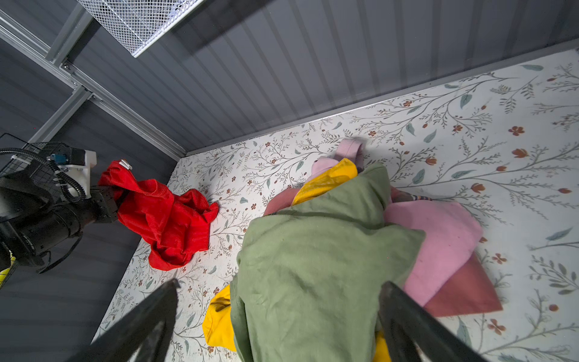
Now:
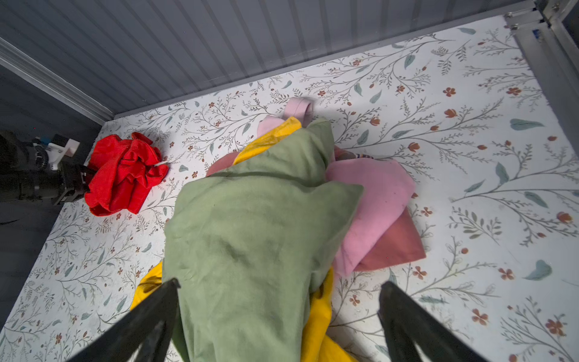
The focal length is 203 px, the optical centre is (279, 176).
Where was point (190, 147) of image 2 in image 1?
[249, 182]
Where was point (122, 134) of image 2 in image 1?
[193, 169]
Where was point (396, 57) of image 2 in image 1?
[450, 97]
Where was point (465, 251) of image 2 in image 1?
[554, 308]
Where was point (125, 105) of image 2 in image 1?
[195, 144]
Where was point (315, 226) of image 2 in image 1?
[378, 266]
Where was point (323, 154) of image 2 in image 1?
[381, 197]
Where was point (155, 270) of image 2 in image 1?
[224, 292]
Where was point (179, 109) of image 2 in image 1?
[239, 148]
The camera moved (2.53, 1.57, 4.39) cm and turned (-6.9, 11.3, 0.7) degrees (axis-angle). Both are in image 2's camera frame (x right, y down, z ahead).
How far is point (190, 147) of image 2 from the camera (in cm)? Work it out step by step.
Match in image 1: (249, 182)
Lens distortion: small
Without the rotation = (249, 182) rotated by (6.9, -11.3, -0.7) degrees = (206, 158)
Shift in x = 206 - 190 = 16 px
Pixels from centre = 206 - 279 = -73 px
Depth = (focal length * move right - pixels from centre * move ahead) / shift = (203 * 2.53 - (-73) * 4.39) / 16 = (513.59 - (-320.47)) / 16 = 834.06 / 16 = 52.1 cm
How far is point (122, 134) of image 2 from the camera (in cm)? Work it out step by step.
Match in image 1: (193, 169)
Lens distortion: small
Without the rotation = (193, 169) rotated by (6.9, -11.3, -0.7) degrees = (139, 143)
Shift in x = 139 - 122 = 17 px
Pixels from centre = 139 - 279 = -140 px
Depth = (focal length * move right - pixels from centre * move ahead) / shift = (203 * 2.53 - (-140) * 4.39) / 17 = (513.59 - (-614.6)) / 17 = 1128.19 / 17 = 66.4 cm
